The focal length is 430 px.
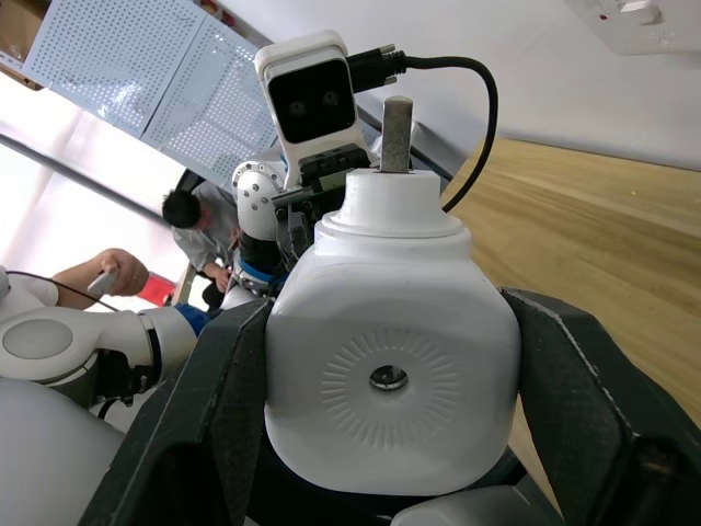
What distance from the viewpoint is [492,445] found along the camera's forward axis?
9.4 centimetres

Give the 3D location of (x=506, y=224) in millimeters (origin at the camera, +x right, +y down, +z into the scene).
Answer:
(192, -45, 529)

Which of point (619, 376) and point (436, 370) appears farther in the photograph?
point (436, 370)

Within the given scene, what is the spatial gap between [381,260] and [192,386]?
0.042m

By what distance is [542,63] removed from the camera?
39.3cm

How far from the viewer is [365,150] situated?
0.758 feet

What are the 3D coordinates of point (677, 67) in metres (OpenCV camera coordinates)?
(0.211, -0.125, 0.273)

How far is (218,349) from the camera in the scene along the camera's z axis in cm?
7.4

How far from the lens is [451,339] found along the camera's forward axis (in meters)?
0.085

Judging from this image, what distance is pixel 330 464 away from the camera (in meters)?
0.095

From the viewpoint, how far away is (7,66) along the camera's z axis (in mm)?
1152

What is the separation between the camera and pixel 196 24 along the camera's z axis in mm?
1203

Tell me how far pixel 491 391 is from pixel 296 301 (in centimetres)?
4.5

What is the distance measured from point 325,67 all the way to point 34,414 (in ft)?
0.868

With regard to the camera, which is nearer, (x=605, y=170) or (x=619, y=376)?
(x=619, y=376)

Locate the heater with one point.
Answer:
(390, 366)

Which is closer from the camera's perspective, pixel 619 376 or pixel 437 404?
pixel 619 376

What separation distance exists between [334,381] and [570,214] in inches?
17.30
